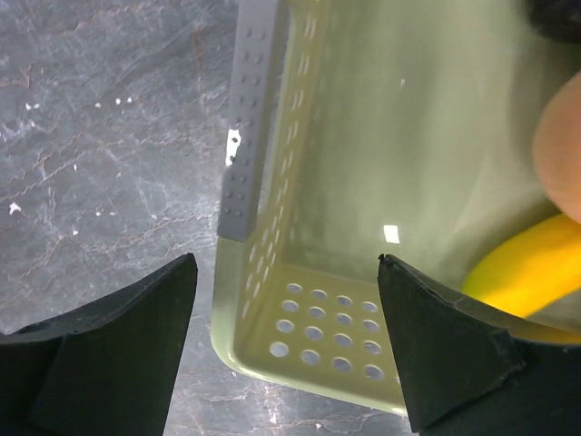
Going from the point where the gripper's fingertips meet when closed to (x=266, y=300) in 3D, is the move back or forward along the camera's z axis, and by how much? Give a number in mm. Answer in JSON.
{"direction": "forward", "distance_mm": 40}

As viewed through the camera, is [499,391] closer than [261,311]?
Yes

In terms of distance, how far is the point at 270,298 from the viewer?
7.60 inches

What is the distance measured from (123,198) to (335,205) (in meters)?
0.14

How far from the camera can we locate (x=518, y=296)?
17.3cm

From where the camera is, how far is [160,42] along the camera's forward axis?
0.616ft

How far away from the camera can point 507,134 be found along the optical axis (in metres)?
0.18

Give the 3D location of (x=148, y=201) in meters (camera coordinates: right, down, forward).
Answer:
(-0.091, -0.011, 0.225)

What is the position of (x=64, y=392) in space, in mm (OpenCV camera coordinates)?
(-40, 31, 62)

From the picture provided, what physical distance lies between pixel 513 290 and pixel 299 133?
5.26 inches

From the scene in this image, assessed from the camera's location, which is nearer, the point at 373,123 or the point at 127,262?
the point at 373,123

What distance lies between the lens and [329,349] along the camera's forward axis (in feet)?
0.56

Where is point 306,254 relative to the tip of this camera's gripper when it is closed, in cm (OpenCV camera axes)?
(1.2, 0.5, 7.0)

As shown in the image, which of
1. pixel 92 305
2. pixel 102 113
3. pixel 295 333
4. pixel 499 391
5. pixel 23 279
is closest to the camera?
pixel 499 391

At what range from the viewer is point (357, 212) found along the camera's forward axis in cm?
20.6

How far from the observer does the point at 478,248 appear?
0.20m

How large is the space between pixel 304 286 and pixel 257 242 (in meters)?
0.07

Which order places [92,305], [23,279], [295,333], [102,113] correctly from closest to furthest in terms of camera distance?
1. [92,305]
2. [295,333]
3. [102,113]
4. [23,279]

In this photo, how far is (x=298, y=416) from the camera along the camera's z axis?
0.28 metres

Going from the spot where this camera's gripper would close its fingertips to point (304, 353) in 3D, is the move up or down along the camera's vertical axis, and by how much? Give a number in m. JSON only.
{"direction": "down", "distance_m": 0.046}

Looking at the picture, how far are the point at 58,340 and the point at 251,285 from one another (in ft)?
0.32

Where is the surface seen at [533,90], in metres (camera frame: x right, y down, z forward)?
(0.117, -0.062, 0.168)

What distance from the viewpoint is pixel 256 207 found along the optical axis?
12.9cm

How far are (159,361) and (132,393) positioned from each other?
0.02m

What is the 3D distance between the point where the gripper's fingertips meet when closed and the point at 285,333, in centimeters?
4.6

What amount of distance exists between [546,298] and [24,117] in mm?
311

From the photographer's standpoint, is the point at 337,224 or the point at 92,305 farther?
the point at 337,224
